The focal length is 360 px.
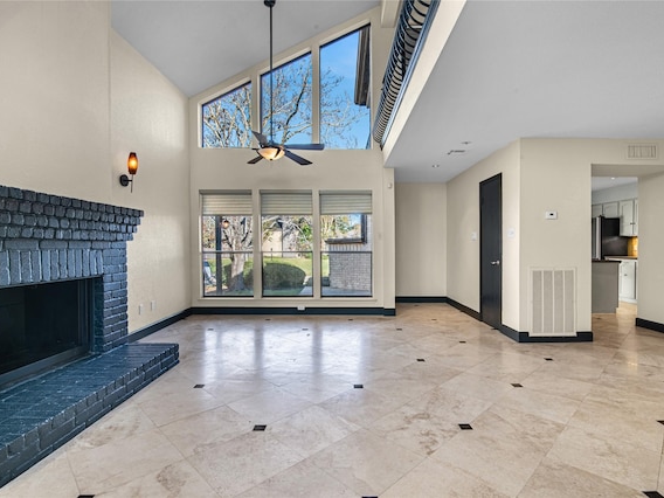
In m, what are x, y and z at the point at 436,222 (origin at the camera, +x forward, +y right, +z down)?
(7.84, 2.31, -0.58)

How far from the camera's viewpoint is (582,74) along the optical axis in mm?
2849

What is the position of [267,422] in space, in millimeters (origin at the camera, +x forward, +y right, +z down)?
(2699, -477, 1290)

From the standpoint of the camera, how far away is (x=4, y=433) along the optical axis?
2.18m

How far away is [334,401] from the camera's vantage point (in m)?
3.03

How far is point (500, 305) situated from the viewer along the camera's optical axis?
209 inches

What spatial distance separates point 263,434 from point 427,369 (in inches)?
74.7

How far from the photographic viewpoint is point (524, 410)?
2.78 metres

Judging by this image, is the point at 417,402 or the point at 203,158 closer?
the point at 417,402

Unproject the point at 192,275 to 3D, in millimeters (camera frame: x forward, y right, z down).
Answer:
(6867, -2602, 493)

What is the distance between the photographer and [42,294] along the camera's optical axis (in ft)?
10.8

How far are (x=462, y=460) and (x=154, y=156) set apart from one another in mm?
5514

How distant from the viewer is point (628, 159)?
15.4 ft

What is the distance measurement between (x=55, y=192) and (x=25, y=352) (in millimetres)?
1343

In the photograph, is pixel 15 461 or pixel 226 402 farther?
pixel 226 402

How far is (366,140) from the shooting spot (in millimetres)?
6751

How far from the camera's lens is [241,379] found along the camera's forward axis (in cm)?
360

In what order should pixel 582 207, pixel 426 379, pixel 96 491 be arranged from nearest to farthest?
pixel 96 491 < pixel 426 379 < pixel 582 207

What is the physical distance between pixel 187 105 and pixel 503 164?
5515 mm

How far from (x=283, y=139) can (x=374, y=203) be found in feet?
6.92

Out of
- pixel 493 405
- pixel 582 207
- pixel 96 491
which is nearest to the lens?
pixel 96 491

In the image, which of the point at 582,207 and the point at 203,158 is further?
the point at 203,158

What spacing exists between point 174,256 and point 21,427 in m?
4.14
